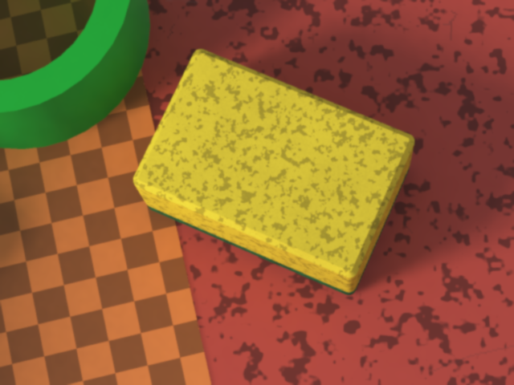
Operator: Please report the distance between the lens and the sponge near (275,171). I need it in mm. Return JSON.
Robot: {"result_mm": 470}
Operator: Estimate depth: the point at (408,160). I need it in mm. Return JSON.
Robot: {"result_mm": 478}
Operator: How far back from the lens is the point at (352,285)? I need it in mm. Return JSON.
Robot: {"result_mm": 478}
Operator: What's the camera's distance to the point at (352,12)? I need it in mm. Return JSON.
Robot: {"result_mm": 527}
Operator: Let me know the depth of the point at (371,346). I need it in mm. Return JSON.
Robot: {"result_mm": 495}
